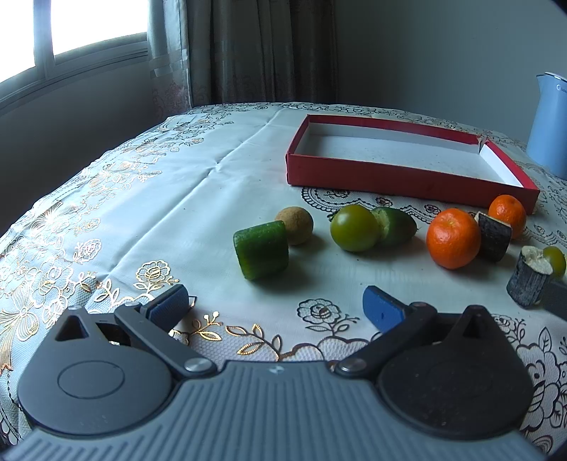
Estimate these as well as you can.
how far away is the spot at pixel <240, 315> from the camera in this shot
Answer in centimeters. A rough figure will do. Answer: around 15 cm
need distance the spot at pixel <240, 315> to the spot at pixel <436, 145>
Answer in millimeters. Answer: around 401 mm
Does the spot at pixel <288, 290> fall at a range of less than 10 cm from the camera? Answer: no
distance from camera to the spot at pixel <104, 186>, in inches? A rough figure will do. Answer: around 12 in
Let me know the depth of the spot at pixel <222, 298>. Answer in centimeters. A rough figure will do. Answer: around 16 cm
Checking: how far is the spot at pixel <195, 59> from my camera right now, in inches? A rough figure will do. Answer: around 26 in
